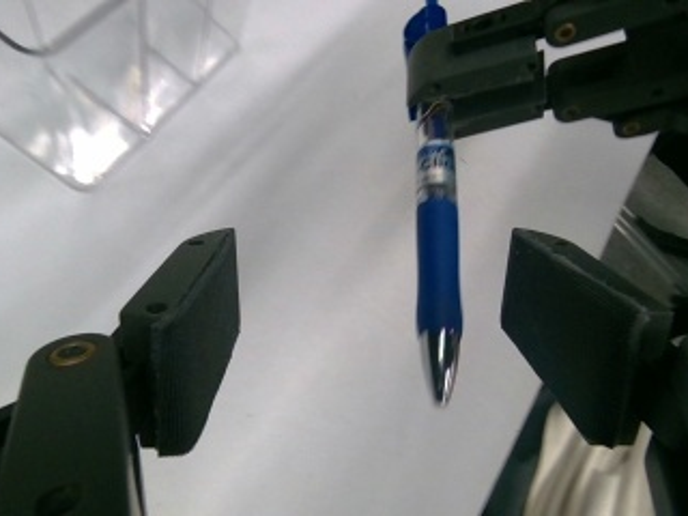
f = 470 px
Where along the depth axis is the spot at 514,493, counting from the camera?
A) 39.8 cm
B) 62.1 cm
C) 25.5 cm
C) 25.5 cm
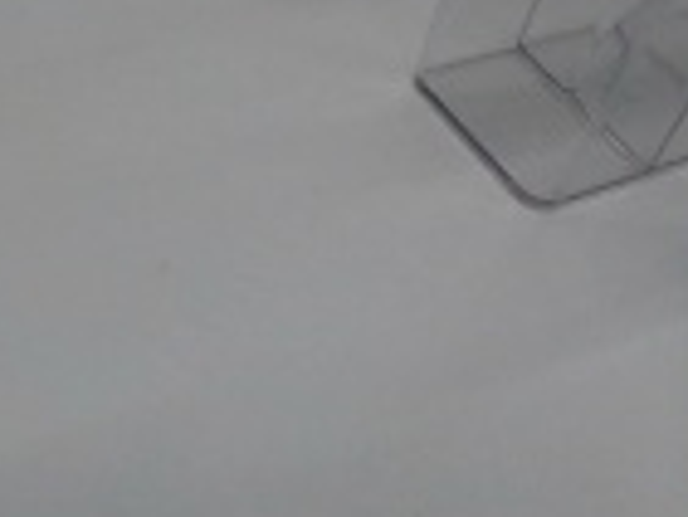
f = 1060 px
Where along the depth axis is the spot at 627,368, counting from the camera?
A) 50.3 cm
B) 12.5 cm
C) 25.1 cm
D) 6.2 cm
C) 25.1 cm
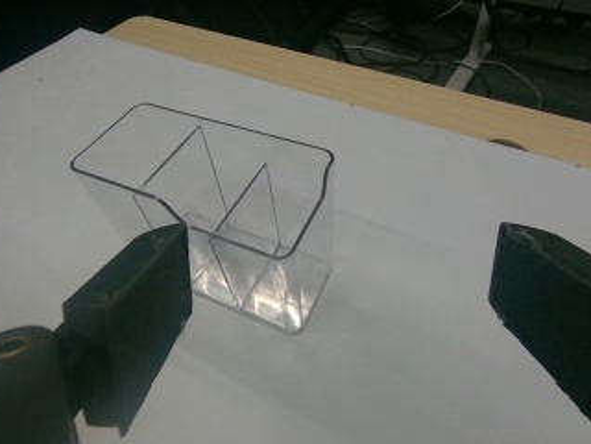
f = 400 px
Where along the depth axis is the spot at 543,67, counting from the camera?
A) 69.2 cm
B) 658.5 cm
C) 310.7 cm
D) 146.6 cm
D) 146.6 cm
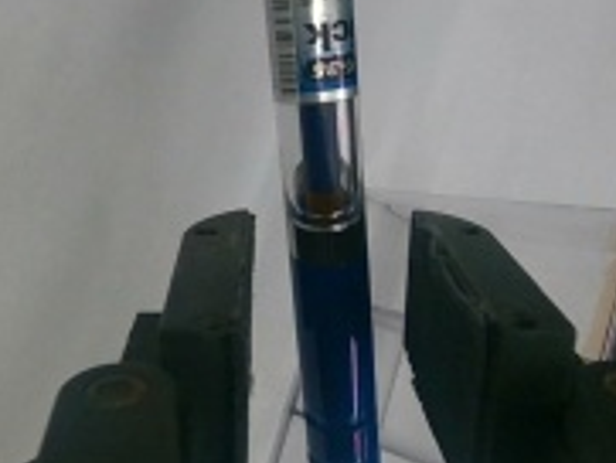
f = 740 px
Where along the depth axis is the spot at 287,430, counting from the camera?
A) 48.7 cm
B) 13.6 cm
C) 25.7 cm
C) 25.7 cm
